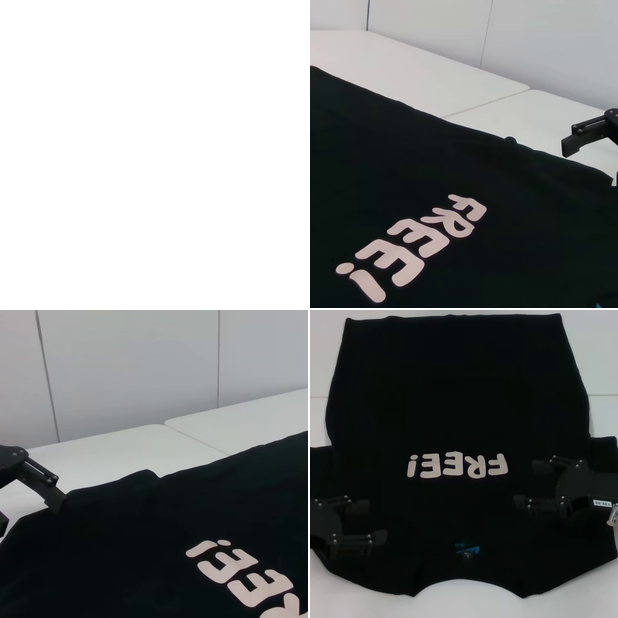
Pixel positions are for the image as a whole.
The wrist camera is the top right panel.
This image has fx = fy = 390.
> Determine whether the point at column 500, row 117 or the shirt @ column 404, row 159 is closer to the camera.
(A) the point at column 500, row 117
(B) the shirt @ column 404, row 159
(B) the shirt @ column 404, row 159
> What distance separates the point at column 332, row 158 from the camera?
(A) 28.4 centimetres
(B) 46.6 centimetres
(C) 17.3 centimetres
(B) 46.6 centimetres
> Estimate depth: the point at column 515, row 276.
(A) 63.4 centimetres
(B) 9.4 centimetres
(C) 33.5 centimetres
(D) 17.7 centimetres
(C) 33.5 centimetres
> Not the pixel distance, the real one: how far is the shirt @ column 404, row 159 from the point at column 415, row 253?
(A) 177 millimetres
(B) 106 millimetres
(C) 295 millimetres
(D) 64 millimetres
(A) 177 millimetres
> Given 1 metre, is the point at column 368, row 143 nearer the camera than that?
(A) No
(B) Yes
(B) Yes
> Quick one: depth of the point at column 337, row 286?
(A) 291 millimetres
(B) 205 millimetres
(A) 291 millimetres
